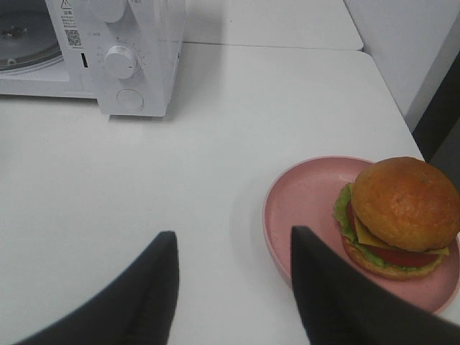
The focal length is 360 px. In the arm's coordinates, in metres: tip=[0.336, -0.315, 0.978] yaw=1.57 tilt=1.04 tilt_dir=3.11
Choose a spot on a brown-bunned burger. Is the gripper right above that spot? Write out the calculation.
Brown-bunned burger: pixel (399, 215)
Going straight down, the gripper lands: below the image
Offset right in the image ≈ 0.162 m
Offset up in the image ≈ 0.109 m
Image right, in the arm's axes = (cos(yaw), sin(yaw)) = (cos(1.57), sin(1.57)) = (0.001, 1.000)
Image up, in the arm's axes = (-sin(yaw), cos(yaw)) = (-1.000, 0.001)
Move = offset right × image right + offset up × image up = 0.162 × (0.001, 1.000) + 0.109 × (-1.000, 0.001) = (-0.109, 0.162) m
Goal = tip + move = (0.336, -0.315) + (-0.109, 0.162) = (0.227, -0.153) m
Length of the move = √((-0.109)² + 0.162²) = 0.195 m
Lined up (within 0.02 m)? 0.195 ≥ 0.02, so no
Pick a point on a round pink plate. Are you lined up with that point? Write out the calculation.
Round pink plate: pixel (302, 208)
Going straight down, the gripper lands: below the image
Offset right in the image ≈ 0.104 m
Offset up in the image ≈ 0.167 m
Image right, in the arm's axes = (cos(yaw), sin(yaw)) = (cos(1.57), sin(1.57)) = (0.001, 1.000)
Image up, in the arm's axes = (-sin(yaw), cos(yaw)) = (-1.000, 0.001)
Move = offset right × image right + offset up × image up = 0.104 × (0.001, 1.000) + 0.167 × (-1.000, 0.001) = (-0.167, 0.104) m
Goal = tip + move = (0.336, -0.315) + (-0.167, 0.104) = (0.169, -0.211) m
Length of the move = √((-0.167)² + 0.104²) = 0.197 m
Lined up (within 0.02 m)? 0.197 ≥ 0.02, so no
